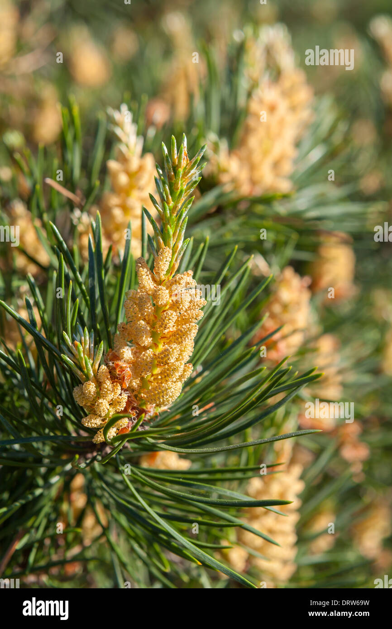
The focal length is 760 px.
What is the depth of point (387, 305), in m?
0.34
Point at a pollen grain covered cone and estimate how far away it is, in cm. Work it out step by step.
Location: (159, 331)
Edge pixels: (151, 404), (168, 247)
Size in pixels = √((168 − 151)² + (404 − 247)²) = 158 px
Physical size ≈ 3.6 cm
Depth = focal length × physical size ÷ size in pixels = 760 × 3.6 ÷ 158 = 17.3 cm
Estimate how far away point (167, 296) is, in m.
0.17
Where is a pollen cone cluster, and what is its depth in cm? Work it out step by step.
Location: (267, 120)
Edge pixels: (248, 195), (285, 30)
Size in pixels = √((285 − 248)² + (195 − 30)²) = 169 px
Physical size ≈ 5.8 cm
Depth = focal length × physical size ÷ size in pixels = 760 × 5.8 ÷ 169 = 26.1 cm
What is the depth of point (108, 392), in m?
0.17
